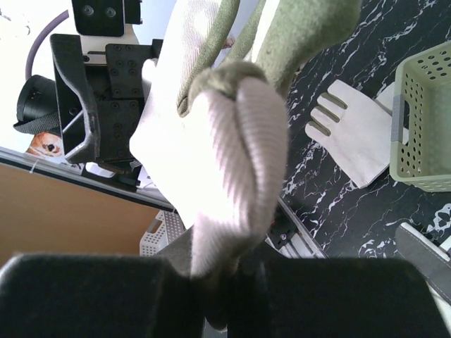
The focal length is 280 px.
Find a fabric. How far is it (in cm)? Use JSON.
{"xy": [349, 126], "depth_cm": 57.4}
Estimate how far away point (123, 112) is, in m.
0.228
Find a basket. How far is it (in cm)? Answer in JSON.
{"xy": [420, 163], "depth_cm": 42.7}
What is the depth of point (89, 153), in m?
0.183
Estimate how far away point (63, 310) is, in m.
0.029
